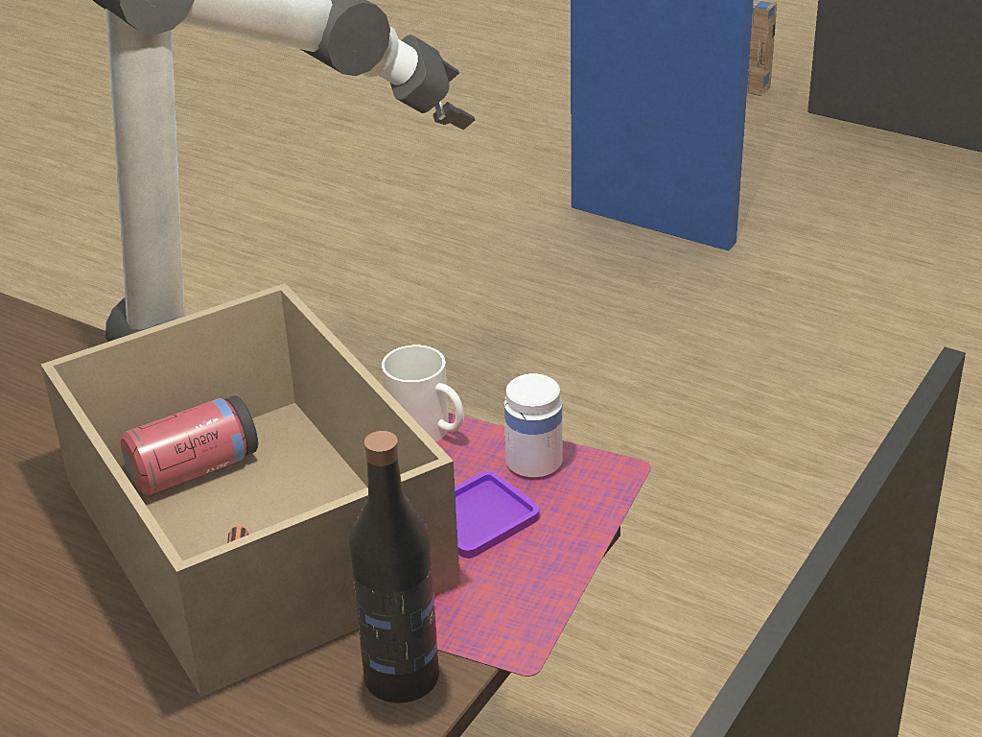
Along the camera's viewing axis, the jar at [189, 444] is 1.8 m out.
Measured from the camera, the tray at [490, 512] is 1.8 m away.
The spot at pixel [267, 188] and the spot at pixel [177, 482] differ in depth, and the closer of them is the spot at pixel [177, 482].
